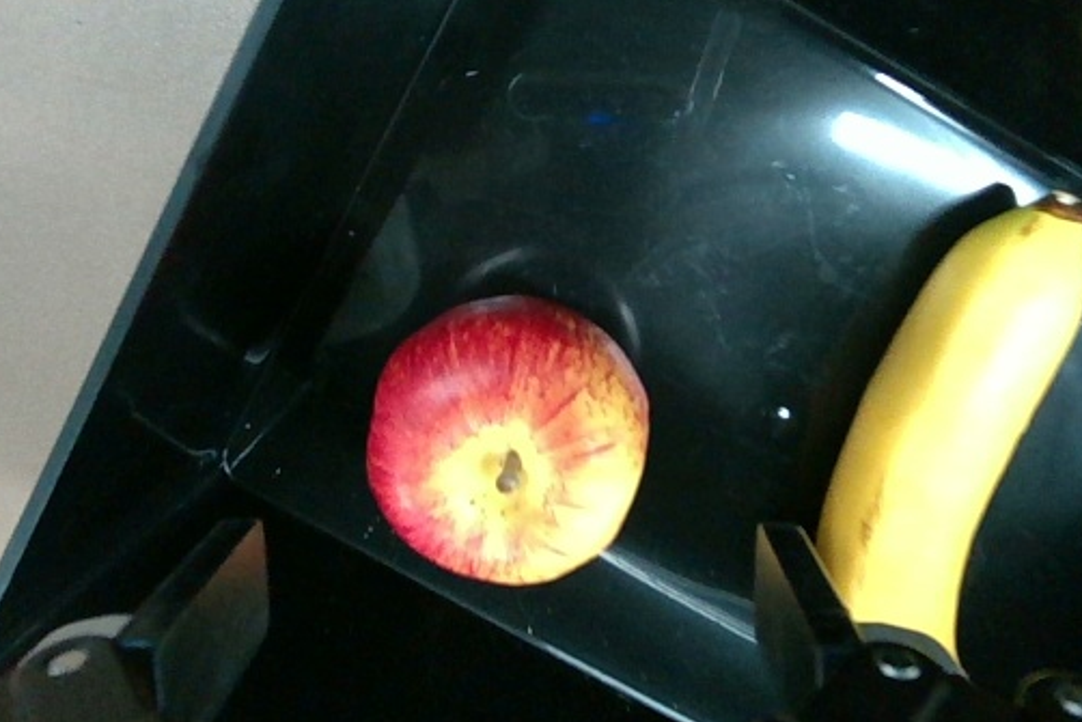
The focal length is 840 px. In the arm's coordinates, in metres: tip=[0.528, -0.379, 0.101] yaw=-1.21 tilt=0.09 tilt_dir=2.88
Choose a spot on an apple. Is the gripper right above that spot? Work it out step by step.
Apple: at (505, 451)
Where the gripper would land: (528, 489)
Gap right in the image ~ -0.005 m
Gap up in the image ~ 0.008 m
Image right, in the arm's axes = (cos(yaw), sin(yaw)) = (cos(-1.21), sin(-1.21)) = (0.353, -0.936)
Image up, in the arm's axes = (-sin(yaw), cos(yaw)) = (0.936, 0.353)
Move = gap right * image right + gap up * image up = -0.005 * (0.353, -0.936) + 0.008 * (0.936, 0.353) = (0.006, 0.008) m
Target = tip + move = (0.528, -0.379) + (0.006, 0.008) = (0.534, -0.371) m
Length of the move = sqrt(0.006**2 + 0.008**2) = 0.010 m
Lined up (within 0.02 m)? 0.010 < 0.02, so yes
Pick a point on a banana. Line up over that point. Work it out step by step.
Banana: at (975, 354)
Where the gripper would land: (528, 489)
Gap right in the image ~ 0.115 m
Gap up in the image ~ 0.025 m
Image right, in the arm's axes = (cos(yaw), sin(yaw)) = (cos(-1.21), sin(-1.21)) = (0.353, -0.936)
Image up, in the arm's axes = (-sin(yaw), cos(yaw)) = (0.936, 0.353)
Move = gap right * image right + gap up * image up = 0.115 * (0.353, -0.936) + 0.025 * (0.936, 0.353) = (0.064, -0.099) m
Target = tip + move = (0.528, -0.379) + (0.064, -0.099) = (0.592, -0.478) m
Length of the move = sqrt(0.064**2 + (-0.099)**2) = 0.118 m
Lined up already (within 0.02 m)? 0.118 >= 0.02, so no
